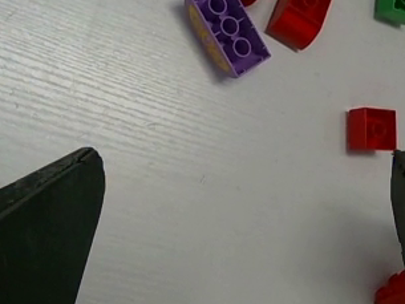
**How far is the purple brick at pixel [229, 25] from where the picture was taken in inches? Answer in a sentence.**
Looking through the camera, the purple brick at pixel [229, 25] is about 13.6in away.

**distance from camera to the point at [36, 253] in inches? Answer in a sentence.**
The distance from the camera to the point at [36, 253] is 4.5in.

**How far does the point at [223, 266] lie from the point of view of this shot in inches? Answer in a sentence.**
The point at [223, 266] has a depth from the camera of 14.0in.

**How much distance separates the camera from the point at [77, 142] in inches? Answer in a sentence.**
The distance between the lens and the point at [77, 142] is 12.7in.

